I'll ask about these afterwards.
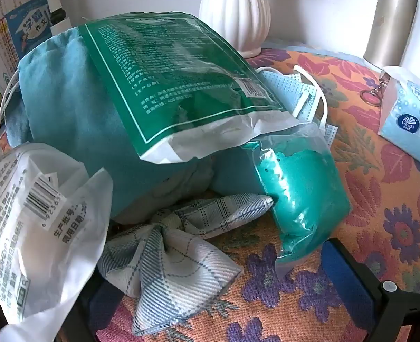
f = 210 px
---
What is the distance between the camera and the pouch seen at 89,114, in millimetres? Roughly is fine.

79 millimetres

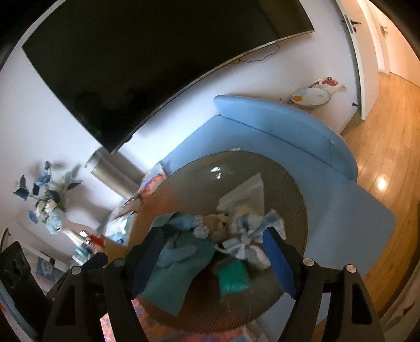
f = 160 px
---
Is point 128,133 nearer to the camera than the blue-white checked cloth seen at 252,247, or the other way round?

the blue-white checked cloth seen at 252,247

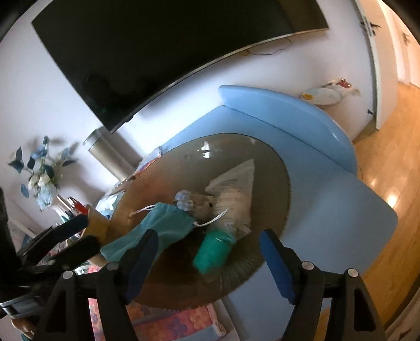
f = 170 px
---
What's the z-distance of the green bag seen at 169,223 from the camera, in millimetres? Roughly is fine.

210 millimetres

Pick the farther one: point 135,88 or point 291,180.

point 135,88

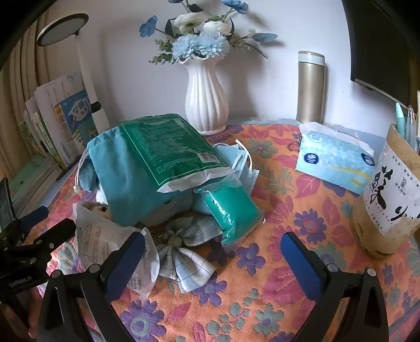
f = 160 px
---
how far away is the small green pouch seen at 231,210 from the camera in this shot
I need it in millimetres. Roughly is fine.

140 millimetres

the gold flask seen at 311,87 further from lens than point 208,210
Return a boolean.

true

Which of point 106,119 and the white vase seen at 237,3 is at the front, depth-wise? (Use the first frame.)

point 106,119

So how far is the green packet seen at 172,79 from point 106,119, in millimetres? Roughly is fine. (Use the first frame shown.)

32 millimetres

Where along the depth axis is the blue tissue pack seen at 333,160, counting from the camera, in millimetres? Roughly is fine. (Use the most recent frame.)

168 millimetres

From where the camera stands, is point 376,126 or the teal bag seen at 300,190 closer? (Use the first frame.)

the teal bag seen at 300,190

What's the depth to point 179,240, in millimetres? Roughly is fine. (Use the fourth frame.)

145 millimetres

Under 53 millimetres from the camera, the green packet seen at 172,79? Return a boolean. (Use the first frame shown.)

false

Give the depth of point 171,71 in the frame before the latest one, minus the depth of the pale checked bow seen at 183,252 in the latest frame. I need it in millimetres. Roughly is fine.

241 millimetres

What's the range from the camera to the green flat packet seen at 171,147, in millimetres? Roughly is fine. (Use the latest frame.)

165 millimetres

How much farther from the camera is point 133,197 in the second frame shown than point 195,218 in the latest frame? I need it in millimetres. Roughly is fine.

328 millimetres

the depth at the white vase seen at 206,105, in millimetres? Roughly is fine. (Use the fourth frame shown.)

284 millimetres

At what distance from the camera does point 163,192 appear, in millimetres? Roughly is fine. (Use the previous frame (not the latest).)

299 millimetres

